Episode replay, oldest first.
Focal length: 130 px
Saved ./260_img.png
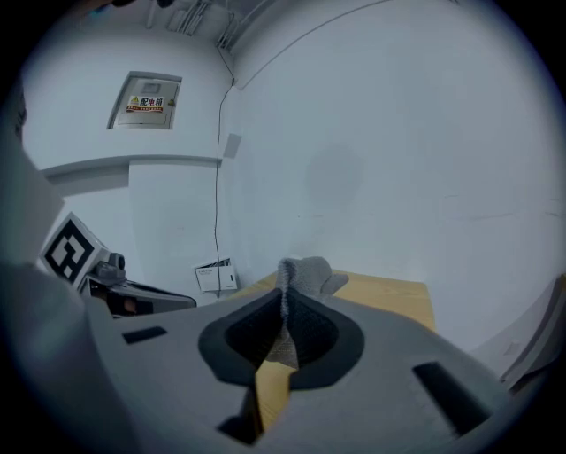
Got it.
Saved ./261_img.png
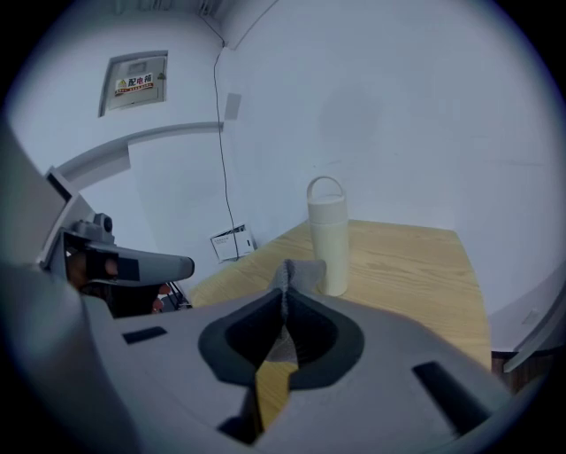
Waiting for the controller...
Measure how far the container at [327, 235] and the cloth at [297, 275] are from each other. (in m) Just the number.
0.086
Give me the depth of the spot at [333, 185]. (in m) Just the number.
0.544
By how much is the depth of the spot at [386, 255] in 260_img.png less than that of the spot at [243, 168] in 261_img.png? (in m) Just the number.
0.575
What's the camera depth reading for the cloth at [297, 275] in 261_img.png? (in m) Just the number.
0.123
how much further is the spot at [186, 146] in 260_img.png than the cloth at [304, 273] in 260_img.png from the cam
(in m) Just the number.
0.623
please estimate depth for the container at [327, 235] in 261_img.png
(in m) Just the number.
0.184
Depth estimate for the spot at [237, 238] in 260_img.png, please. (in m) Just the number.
1.043
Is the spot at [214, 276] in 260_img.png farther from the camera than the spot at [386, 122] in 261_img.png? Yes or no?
yes
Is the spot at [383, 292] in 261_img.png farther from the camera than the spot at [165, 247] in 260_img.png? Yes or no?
no
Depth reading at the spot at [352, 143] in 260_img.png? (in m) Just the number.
0.429
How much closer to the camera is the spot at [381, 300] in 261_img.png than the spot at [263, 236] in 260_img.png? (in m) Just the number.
0.690
